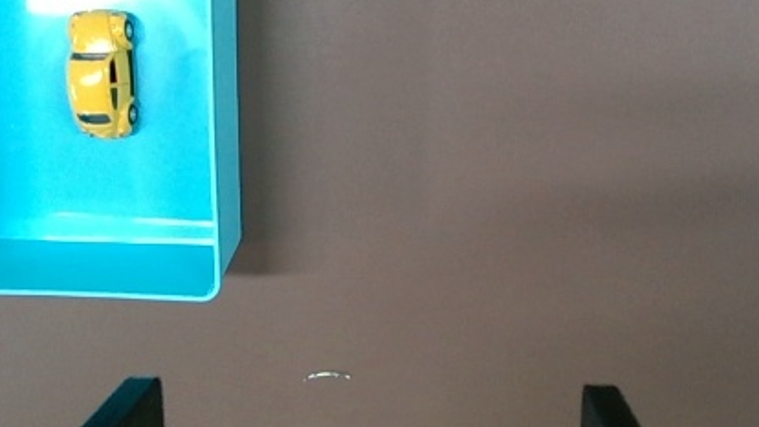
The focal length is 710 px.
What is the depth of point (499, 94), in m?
0.60
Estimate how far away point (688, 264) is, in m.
0.63
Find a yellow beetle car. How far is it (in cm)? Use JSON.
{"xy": [101, 85], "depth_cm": 56.2}
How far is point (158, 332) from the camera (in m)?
0.64
